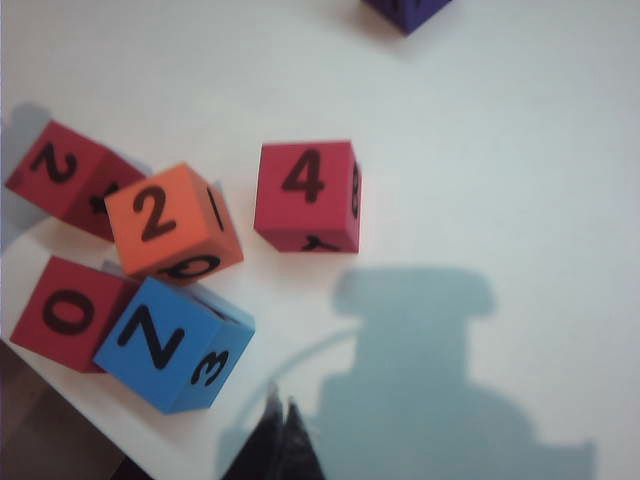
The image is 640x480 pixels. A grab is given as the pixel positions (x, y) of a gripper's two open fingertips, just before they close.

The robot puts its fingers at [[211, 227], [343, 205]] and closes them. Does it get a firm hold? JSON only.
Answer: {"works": false, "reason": "finger_hits_object"}

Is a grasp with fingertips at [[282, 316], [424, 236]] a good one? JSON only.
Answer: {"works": false, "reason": "slips"}

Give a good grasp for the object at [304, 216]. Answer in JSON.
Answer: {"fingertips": [[248, 243], [381, 169]]}

